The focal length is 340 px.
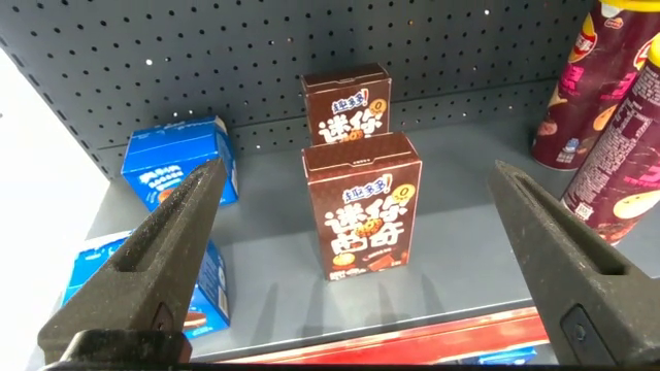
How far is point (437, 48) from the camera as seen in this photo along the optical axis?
448mm

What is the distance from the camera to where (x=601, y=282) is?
0.07 m

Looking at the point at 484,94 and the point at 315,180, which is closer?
the point at 315,180

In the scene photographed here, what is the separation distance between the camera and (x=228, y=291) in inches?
14.24

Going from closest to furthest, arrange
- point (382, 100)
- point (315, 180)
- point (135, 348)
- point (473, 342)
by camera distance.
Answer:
point (135, 348), point (315, 180), point (473, 342), point (382, 100)

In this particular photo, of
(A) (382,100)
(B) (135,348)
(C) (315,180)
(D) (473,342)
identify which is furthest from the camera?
(A) (382,100)

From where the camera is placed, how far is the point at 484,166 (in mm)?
461

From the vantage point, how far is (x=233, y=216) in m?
0.43

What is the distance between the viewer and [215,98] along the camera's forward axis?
0.47 m

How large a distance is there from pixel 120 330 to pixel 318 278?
313 millimetres

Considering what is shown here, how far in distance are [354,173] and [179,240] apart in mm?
202

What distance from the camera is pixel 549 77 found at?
48.9cm

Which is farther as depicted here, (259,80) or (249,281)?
(259,80)

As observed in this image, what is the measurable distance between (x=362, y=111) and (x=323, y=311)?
243 millimetres

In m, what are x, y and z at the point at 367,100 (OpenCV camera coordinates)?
(0.045, -0.109, 0.417)

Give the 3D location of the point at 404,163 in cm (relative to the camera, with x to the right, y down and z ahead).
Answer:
(6.1, -2.1, 28.1)

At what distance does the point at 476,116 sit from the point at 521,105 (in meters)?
0.07

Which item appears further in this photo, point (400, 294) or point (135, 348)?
point (400, 294)

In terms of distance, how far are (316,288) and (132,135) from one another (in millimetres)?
322

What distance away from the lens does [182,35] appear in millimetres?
406

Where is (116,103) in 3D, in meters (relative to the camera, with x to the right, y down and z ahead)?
(-0.295, -0.116, 0.454)

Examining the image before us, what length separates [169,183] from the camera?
423mm

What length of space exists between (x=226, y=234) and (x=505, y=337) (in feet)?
1.09
